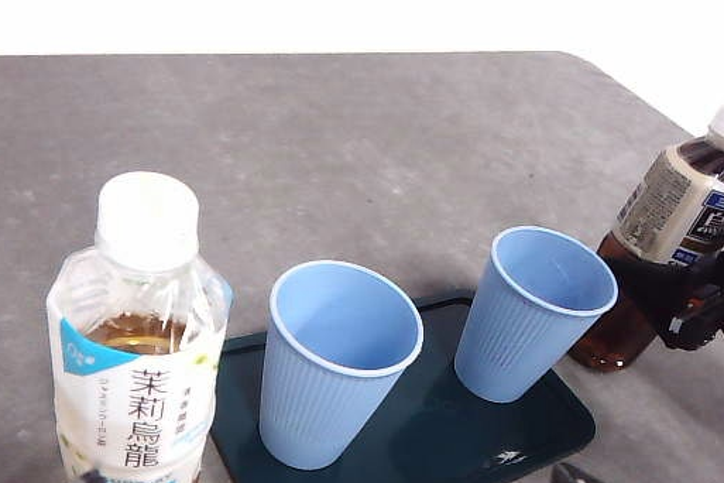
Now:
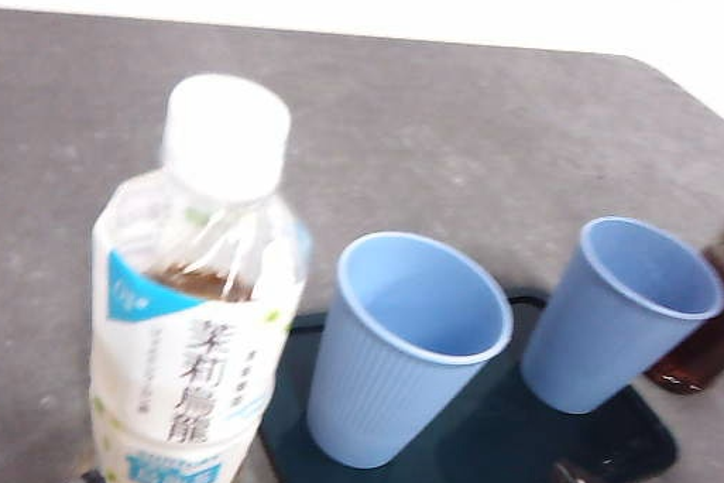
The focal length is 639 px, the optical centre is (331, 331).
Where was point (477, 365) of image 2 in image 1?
[395, 374]
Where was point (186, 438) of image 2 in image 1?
[140, 463]
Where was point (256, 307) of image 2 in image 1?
[185, 354]
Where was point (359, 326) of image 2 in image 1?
[290, 350]
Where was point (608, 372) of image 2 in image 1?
[527, 364]
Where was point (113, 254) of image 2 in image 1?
[64, 322]
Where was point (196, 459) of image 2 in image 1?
[151, 480]
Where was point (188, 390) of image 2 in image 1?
[136, 425]
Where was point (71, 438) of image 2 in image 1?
[47, 466]
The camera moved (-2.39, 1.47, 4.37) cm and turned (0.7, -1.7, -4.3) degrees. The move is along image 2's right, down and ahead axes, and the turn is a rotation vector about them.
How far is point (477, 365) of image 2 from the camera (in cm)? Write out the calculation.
In image 1: (395, 374)
Lens distortion: small
Corrected for the turn = (395, 374) rotated by (-0.7, 1.7, 4.3) degrees = (411, 387)
Parallax in x = 411 − 477 = -66 px
Pixels from centre = 411 − 331 = 80 px
Depth = (focal length × move right − pixels from centre × move ahead) ÷ parallax = (639 × (-2.39) − 80 × 4.37) ÷ (-66) = (-1527.21 − 349.6) ÷ (-66) = -1876.81 ÷ (-66) = 28.4 cm
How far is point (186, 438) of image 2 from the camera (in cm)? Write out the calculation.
In image 1: (140, 463)
Lens distortion: small
Corrected for the turn = (140, 463) rotated by (-0.7, 1.7, 4.3) degrees = (150, 456)
Parallax in x = 150 − 186 = -36 px
Pixels from centre = 150 − 331 = -181 px
Depth = (focal length × move right − pixels from centre × move ahead) ÷ parallax = (639 × (-2.39) − (-181) × 4.37) ÷ (-36) = (-1527.21 − (-790.97)) ÷ (-36) = -736.24 ÷ (-36) = 20.5 cm
